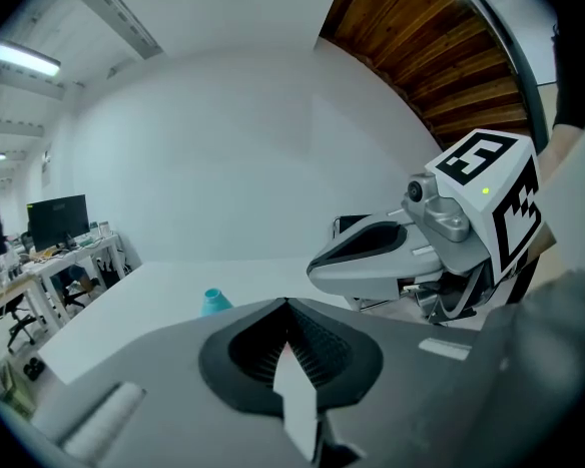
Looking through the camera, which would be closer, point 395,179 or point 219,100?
point 219,100

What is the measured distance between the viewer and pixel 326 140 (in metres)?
1.171

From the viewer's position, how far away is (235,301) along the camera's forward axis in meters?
0.380

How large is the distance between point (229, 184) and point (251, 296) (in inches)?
40.41

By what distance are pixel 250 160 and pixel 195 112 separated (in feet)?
2.216

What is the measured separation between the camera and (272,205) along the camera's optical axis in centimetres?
125.2

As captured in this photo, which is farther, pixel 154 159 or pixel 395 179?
pixel 395 179

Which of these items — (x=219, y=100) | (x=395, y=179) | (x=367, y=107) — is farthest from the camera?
(x=395, y=179)

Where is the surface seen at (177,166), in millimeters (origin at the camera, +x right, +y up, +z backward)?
(-979, 566, -1022)

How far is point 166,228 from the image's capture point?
1152 millimetres

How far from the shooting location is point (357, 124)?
1170mm

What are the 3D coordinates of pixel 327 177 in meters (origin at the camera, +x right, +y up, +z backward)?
(0.307, 0.492, -1.261)

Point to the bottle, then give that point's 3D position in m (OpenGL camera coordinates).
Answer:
[214, 299], at (-0.111, -0.096, -0.195)

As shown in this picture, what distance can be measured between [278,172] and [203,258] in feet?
3.415

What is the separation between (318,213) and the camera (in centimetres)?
133.4

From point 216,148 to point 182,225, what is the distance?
744 millimetres

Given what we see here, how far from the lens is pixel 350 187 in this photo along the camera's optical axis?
4.328ft

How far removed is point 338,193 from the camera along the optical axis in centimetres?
131.5
